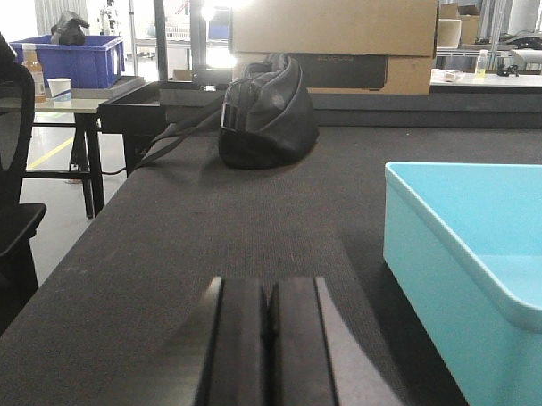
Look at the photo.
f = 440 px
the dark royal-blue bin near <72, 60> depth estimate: 172.0cm
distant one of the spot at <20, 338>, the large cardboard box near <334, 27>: The large cardboard box near <334, 27>
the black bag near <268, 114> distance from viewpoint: 76.3cm
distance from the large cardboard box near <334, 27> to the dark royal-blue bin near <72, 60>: 111.7cm
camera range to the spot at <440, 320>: 34.0cm
